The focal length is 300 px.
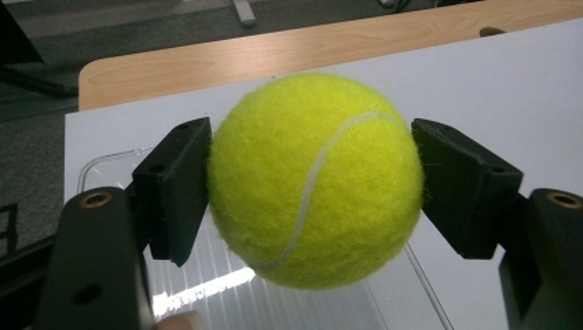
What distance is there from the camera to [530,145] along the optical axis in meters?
0.301

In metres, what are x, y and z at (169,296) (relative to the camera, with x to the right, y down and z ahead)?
(-0.083, 0.089, 0.202)

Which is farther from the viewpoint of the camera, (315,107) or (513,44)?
(513,44)

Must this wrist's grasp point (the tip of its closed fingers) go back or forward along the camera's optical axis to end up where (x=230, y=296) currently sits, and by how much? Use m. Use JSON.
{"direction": "forward", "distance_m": 0.099}

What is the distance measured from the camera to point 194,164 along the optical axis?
91 mm

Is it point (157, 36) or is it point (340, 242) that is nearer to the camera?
point (340, 242)

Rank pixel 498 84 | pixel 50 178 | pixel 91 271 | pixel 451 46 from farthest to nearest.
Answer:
pixel 50 178 → pixel 451 46 → pixel 498 84 → pixel 91 271

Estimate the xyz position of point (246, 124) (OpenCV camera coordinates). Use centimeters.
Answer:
(-1.3, -1.2, 8.8)

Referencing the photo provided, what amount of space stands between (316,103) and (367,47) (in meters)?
0.360

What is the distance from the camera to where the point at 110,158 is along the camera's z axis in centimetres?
17.2

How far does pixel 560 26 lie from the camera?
1.387 feet

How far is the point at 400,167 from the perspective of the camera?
0.084 metres

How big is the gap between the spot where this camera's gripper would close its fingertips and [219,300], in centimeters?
14.8

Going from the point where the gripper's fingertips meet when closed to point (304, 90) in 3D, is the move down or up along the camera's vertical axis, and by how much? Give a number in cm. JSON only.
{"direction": "up", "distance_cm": 1.8}

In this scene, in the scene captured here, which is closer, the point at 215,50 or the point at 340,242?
the point at 340,242

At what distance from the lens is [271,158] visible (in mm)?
80

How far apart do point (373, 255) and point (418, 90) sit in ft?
0.968

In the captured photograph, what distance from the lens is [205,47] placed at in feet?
1.228

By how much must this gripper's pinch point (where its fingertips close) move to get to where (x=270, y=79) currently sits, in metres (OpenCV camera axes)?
(-0.028, -0.089, 0.217)

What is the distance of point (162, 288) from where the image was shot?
0.205 metres

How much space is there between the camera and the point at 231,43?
38.2 cm

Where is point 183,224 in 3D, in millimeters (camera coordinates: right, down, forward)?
(-30, 17, 82)

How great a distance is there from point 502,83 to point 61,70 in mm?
1493

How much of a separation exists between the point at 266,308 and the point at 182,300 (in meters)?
0.057

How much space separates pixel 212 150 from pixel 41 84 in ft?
4.272

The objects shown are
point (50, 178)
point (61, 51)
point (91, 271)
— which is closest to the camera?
point (91, 271)
